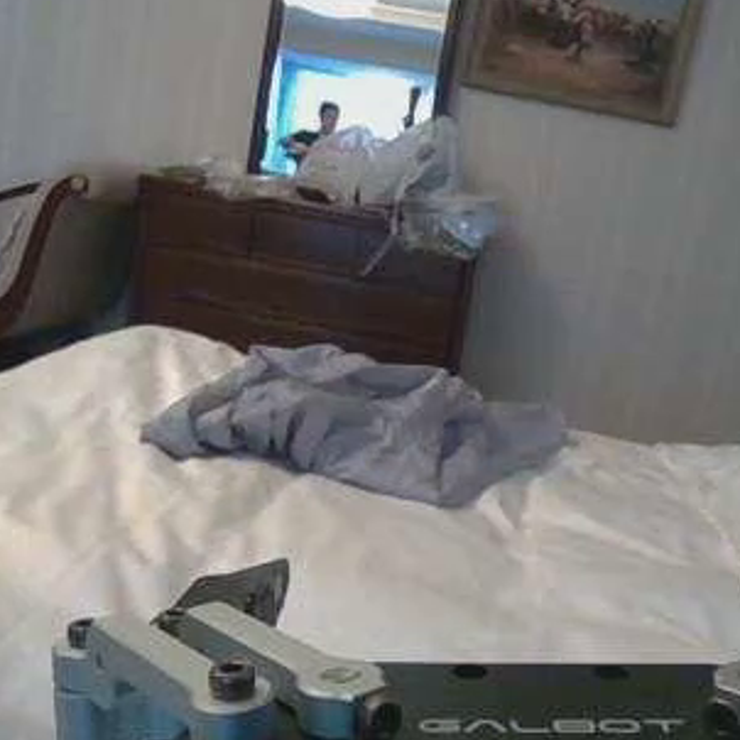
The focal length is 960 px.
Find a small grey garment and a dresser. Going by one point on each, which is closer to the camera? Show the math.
Small grey garment: pixel (410, 432), depth ≈ 124.6 cm
Dresser: pixel (246, 273), depth ≈ 321.9 cm
Compare the depths: 124.6 < 321.9
Answer: small grey garment
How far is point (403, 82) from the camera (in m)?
3.566
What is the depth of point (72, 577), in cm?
76.1
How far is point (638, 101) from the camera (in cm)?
356.1
